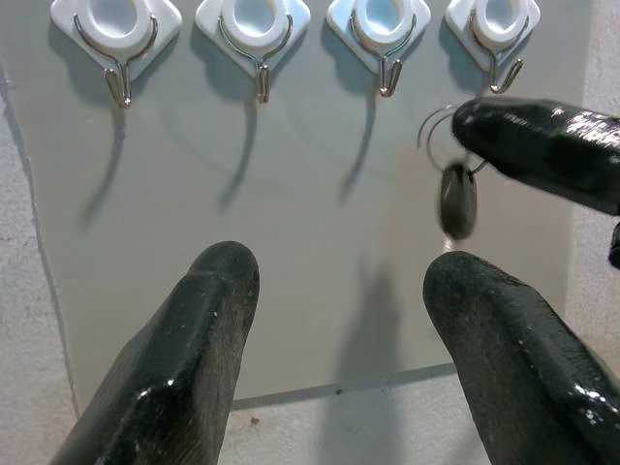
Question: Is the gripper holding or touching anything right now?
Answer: It seems to have a thin metal ring with a small dark piece hanging from it at the tip of the upper right finger.

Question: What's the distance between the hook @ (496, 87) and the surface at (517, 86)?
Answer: 1.4 cm.

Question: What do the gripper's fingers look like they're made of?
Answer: They look like they're made of shiny black plastic or rubber.

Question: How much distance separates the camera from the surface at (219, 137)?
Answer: 19.3 cm.

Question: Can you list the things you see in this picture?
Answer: I can see four white hooks with metal wire ends, a grey panel on a pale rough surface, a thin metal ring with a small dark piece hanging from it, and black gripper fingers.

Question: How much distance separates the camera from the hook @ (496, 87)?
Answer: 21.6 cm.

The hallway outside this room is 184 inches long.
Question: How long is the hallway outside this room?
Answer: The hallway outside this room is 184 inches long.

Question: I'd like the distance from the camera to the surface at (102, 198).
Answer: 18.8 cm.

